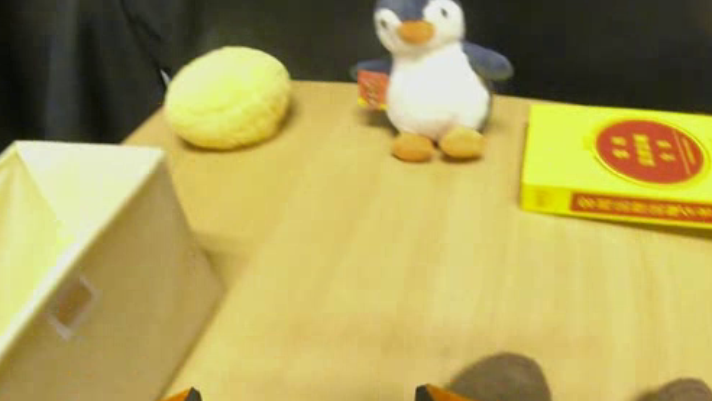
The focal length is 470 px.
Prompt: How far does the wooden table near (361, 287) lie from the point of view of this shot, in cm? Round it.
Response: ~41 centimeters

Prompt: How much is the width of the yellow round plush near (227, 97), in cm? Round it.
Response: ~16 centimeters

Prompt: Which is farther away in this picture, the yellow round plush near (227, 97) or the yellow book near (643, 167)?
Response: the yellow round plush

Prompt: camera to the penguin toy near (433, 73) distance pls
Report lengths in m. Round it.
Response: ~0.50 meters

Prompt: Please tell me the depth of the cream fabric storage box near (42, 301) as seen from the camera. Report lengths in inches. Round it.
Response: ~9 inches

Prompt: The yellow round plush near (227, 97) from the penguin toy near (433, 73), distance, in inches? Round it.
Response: ~10 inches

